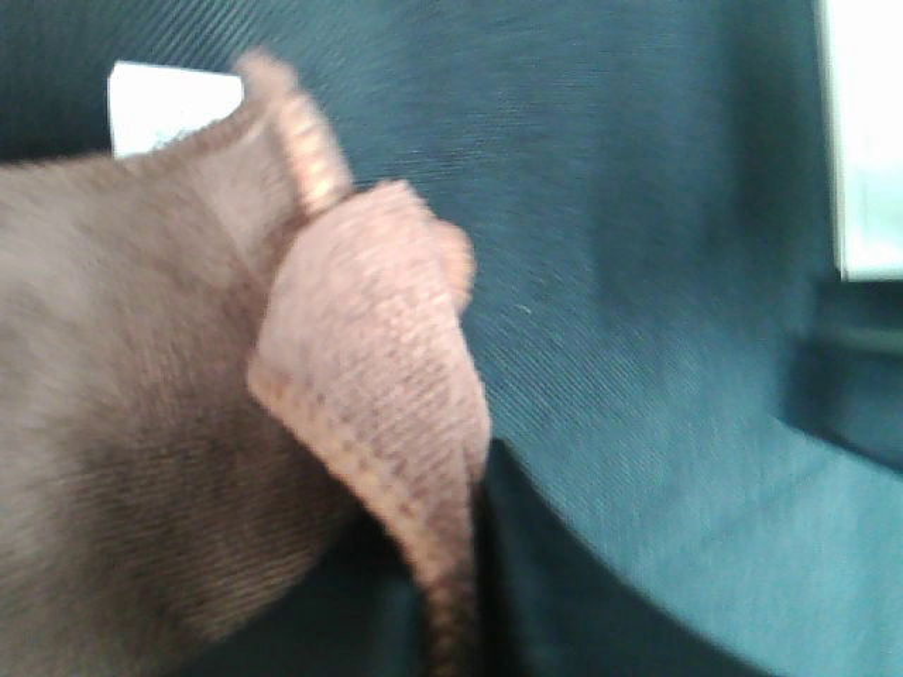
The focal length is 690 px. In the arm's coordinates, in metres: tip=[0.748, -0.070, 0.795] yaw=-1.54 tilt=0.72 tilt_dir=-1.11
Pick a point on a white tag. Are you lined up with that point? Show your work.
White tag: at (170, 105)
Where the gripper would land if lowered straight down: (284, 419)
Offset right in the image: about -0.026 m
Offset up in the image: about 0.071 m
Image right, in the arm's axes = (cos(yaw), sin(yaw)) = (cos(-1.54), sin(-1.54)) = (0.031, -1.000)
Image up, in the arm's axes = (-sin(yaw), cos(yaw)) = (1.000, 0.031)
Move = offset right * image right + offset up * image up = -0.026 * (0.031, -1.000) + 0.071 * (1.000, 0.031) = (0.070, 0.028) m
Target = tip + move = (0.748, -0.070) + (0.070, 0.028) = (0.818, -0.042) m
Distance to move = sqrt(0.070^2 + 0.028^2) = 0.075 m
Lined up (within 0.02 m)? 0.075 >= 0.02, so no
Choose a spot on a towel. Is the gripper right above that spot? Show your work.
Towel: at (157, 409)
Where the gripper would land if lowered straight down: (284, 419)
Offset right in the image: about -0.033 m
Offset up in the image: about 0.009 m
Image right, in the arm's axes = (cos(yaw), sin(yaw)) = (cos(-1.54), sin(-1.54)) = (0.031, -1.000)
Image up, in the arm's axes = (-sin(yaw), cos(yaw)) = (1.000, 0.031)
Move = offset right * image right + offset up * image up = -0.033 * (0.031, -1.000) + 0.009 * (1.000, 0.031) = (0.008, 0.033) m
Target = tip + move = (0.748, -0.070) + (0.008, 0.033) = (0.756, -0.037) m
Distance to move = sqrt(0.008^2 + 0.033^2) = 0.034 m
Lined up (within 0.02 m)? 0.034 >= 0.02, so no
